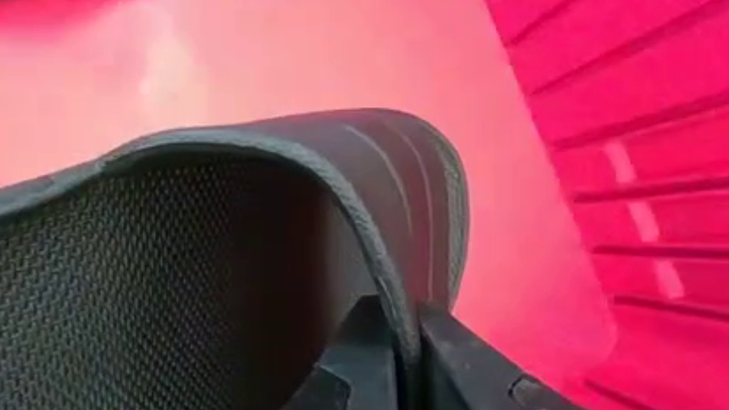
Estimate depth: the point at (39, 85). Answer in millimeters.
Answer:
About 292 mm.
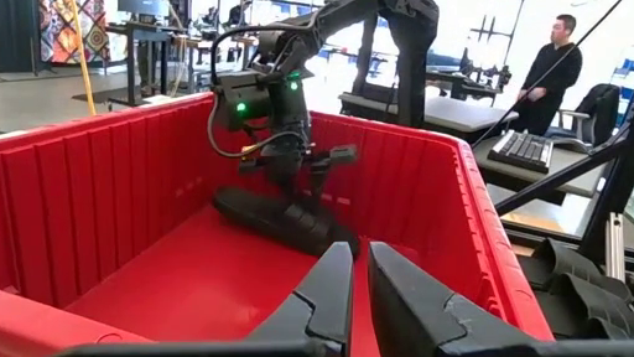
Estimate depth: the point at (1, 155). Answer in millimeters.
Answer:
About 329 mm.
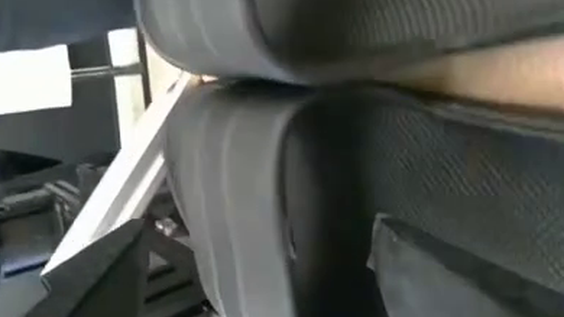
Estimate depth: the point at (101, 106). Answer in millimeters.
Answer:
About 2007 mm.
